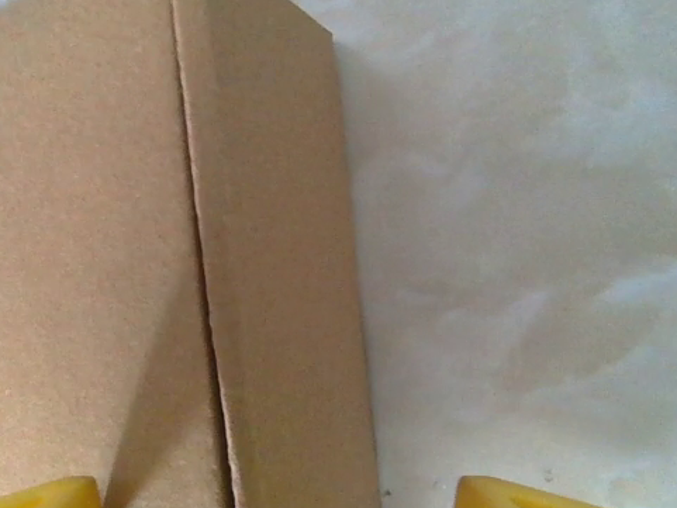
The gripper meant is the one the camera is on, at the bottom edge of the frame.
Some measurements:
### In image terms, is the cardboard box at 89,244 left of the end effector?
Yes

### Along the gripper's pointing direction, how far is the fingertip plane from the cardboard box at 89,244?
The cardboard box at 89,244 is 1.7 centimeters ahead.

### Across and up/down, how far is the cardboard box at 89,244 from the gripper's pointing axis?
You'd move 3.1 centimeters to the left and 4.1 centimeters up.

